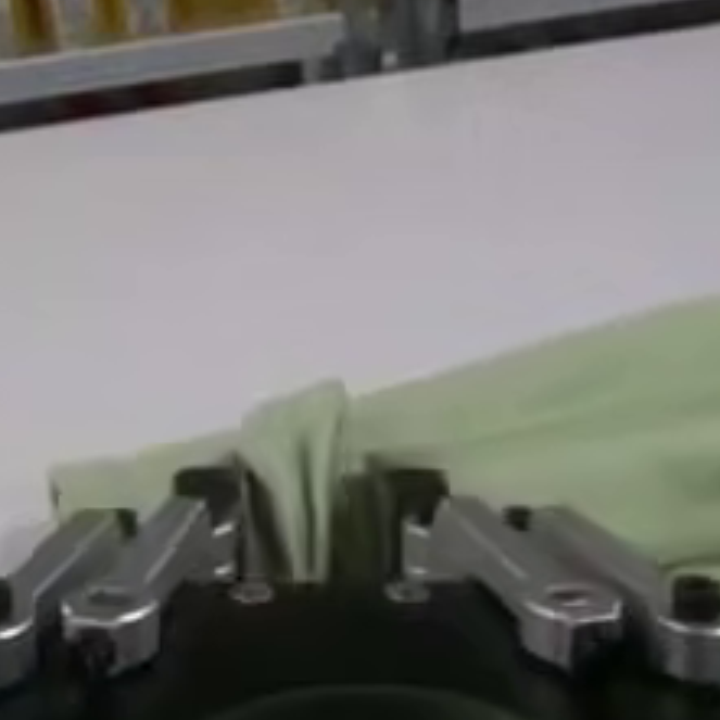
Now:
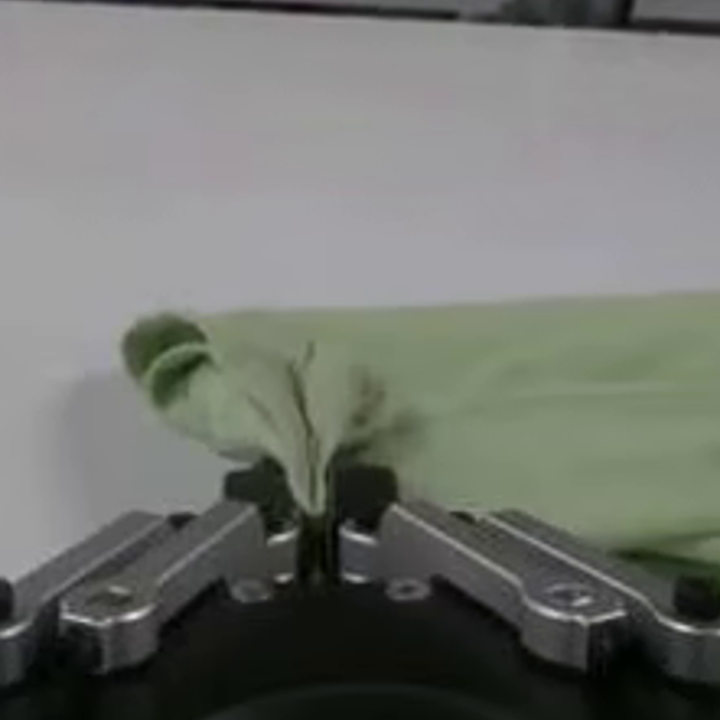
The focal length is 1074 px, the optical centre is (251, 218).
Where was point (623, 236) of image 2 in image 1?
[461, 293]
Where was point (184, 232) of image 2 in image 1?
[12, 395]
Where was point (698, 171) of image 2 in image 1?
[527, 203]
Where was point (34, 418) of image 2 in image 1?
out of view
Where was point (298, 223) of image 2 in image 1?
[131, 356]
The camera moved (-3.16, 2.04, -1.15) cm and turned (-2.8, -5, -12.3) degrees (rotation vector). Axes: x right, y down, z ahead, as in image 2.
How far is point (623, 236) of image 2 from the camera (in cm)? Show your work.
Match in image 1: (461, 293)
Lens distortion: small
Without the rotation = (461, 293) rotated by (2.8, 5, 12.3) degrees = (543, 296)
Parallax in x = 543 − 623 = -80 px
Pixels from centre = 543 − 251 = 292 px
Depth = (focal length × move right − pixels from centre × move ahead) / parallax = (1074 × (-3.16) − 292 × (-1.15)) / (-80) = (-3393.84 − (-335.8)) / (-80) = -3058.04 / (-80) = 38.2 cm
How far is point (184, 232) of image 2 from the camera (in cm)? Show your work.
Match in image 1: (12, 395)
Lens distortion: small
Without the rotation = (12, 395) rotated by (2.8, 5, 12.3) degrees = (83, 296)
Parallax in x = 83 − 184 = -101 px
Pixels from centre = 83 − 251 = -168 px
Depth = (focal length × move right − pixels from centre × move ahead) / parallax = (1074 × (-3.16) − (-168) × (-1.15)) / (-101) = (-3393.84 − 193.2) / (-101) = -3587.04 / (-101) = 35.5 cm
